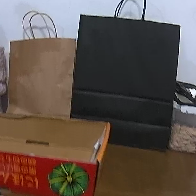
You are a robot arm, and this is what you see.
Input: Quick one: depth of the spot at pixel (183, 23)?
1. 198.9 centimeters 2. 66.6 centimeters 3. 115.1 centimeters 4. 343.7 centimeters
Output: 2.
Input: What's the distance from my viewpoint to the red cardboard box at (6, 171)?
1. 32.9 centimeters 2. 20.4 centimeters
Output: 1.
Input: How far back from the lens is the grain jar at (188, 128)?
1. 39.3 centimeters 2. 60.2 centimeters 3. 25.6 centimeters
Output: 2.
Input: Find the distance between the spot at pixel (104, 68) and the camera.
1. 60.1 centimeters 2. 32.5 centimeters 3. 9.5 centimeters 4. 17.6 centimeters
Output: 1.
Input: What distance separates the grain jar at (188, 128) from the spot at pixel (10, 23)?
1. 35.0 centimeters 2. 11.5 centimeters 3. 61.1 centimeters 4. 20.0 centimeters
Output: 3.
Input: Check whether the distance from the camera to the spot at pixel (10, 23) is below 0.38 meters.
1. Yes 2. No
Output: 2.
